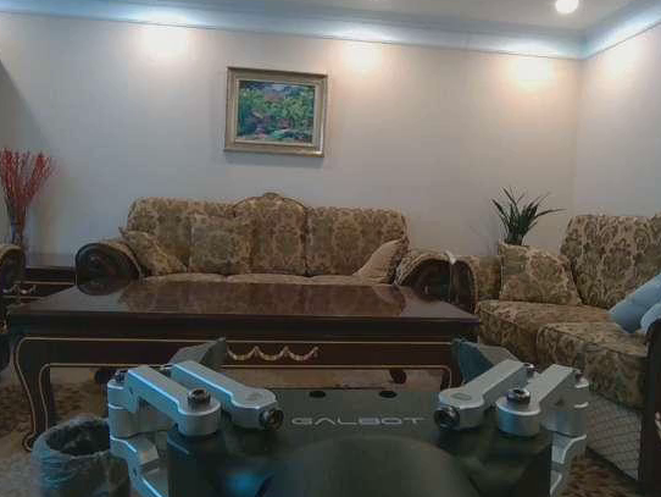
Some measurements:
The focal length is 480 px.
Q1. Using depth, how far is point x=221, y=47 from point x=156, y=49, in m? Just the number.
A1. 0.50

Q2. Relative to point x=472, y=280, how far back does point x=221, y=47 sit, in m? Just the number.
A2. 0.92

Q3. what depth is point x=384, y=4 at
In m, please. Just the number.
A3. 3.70

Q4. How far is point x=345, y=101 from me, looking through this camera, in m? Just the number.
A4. 3.86

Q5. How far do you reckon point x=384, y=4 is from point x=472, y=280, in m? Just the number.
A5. 2.32

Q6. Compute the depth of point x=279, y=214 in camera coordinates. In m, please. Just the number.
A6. 3.57

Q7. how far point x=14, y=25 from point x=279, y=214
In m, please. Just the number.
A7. 2.46

